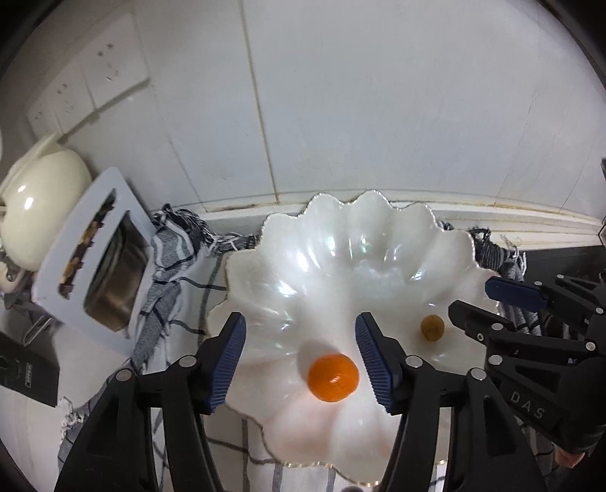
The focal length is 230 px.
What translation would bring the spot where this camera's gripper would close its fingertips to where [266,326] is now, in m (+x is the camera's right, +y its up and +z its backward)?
(-0.033, -0.033, -0.088)

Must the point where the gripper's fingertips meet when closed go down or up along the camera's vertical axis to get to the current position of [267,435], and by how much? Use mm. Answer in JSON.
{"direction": "down", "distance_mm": 94}

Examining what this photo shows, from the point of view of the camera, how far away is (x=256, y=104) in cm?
19.0

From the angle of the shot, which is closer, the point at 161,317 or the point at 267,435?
the point at 267,435

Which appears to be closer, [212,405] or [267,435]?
[212,405]

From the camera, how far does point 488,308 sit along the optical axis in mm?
178

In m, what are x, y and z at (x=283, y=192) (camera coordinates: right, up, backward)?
(-0.021, 0.081, -0.284)

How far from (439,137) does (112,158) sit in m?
0.410

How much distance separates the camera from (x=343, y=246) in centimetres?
27.0

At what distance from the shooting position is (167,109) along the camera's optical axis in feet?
0.595

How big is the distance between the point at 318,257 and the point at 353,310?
7.2cm

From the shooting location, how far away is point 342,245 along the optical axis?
0.270m

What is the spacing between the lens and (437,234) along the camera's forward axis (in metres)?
0.237

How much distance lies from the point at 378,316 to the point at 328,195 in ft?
0.478

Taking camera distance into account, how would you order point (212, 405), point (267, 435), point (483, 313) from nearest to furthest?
point (212, 405), point (483, 313), point (267, 435)

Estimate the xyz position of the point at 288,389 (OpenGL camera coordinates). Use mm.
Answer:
(-11, -122, -189)

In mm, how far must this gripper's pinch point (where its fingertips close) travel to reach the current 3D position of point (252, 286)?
103

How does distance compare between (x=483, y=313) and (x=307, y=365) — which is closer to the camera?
(x=483, y=313)

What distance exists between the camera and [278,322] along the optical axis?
229mm

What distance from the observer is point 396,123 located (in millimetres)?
201

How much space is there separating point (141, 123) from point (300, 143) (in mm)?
189

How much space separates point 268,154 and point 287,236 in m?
0.095

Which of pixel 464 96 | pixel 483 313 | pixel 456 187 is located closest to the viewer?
pixel 483 313

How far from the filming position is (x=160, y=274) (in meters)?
0.265

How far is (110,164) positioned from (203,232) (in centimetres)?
17.6

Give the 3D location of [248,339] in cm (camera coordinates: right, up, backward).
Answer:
(-4.7, -7.5, -19.8)

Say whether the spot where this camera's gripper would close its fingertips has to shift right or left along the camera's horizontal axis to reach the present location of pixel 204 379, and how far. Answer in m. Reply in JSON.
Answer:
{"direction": "left", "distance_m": 0.033}
